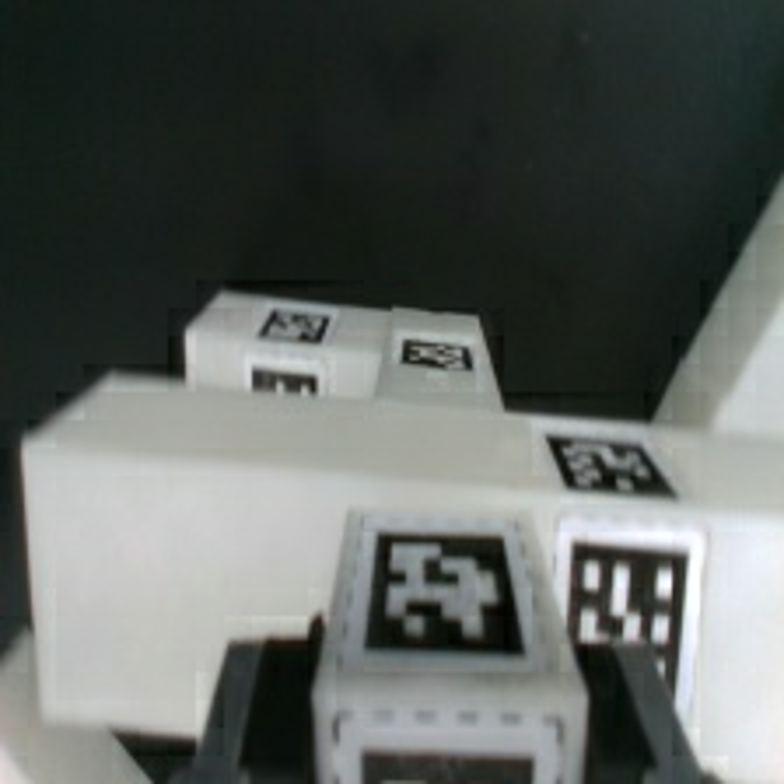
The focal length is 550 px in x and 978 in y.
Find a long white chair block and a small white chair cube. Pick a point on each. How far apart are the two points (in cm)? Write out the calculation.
Long white chair block: pixel (169, 523), depth ≈ 10.3 cm
Small white chair cube: pixel (239, 341), depth ≈ 16.3 cm
Difference in the image plane ≈ 2.2 cm
Depth difference = 16.3 - 10.3 = 6.0 cm
Distance = √(difference in the image plane² + depth difference²) = √(2.2² + 6.0²) = 6.4 cm
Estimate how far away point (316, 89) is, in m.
0.189
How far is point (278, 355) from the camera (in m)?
0.162
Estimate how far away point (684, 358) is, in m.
0.190
